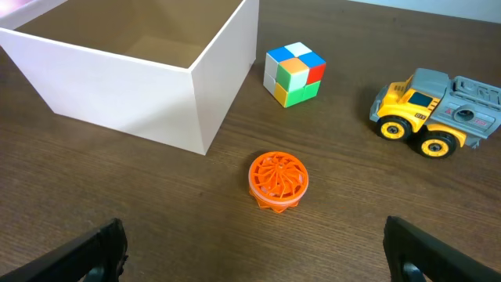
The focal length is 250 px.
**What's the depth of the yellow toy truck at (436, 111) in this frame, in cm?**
24.0cm.

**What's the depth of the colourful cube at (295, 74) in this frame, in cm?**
27.2cm.

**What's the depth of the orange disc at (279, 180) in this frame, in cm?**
21.8cm.

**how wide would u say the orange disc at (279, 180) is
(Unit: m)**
0.051m.

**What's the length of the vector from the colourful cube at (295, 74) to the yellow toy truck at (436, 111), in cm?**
14.0cm.

